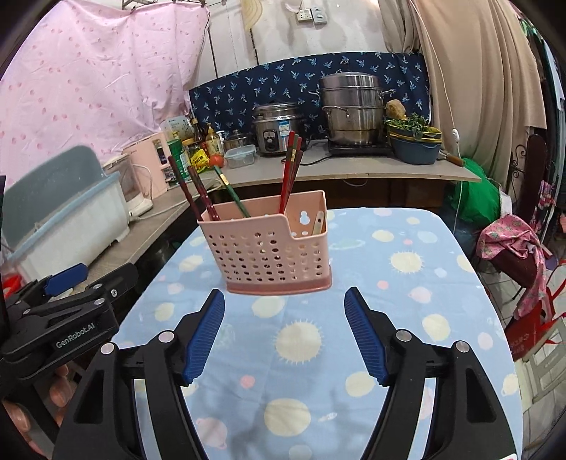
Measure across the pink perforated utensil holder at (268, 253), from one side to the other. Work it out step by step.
True size ≈ 15.9 cm
Edges: (260, 197), (272, 294)
Size in the image = sqrt((272 - 260)^2 + (294 - 197)^2) = 98 px
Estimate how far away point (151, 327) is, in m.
0.324
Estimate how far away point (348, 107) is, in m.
0.734
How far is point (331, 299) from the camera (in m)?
0.326
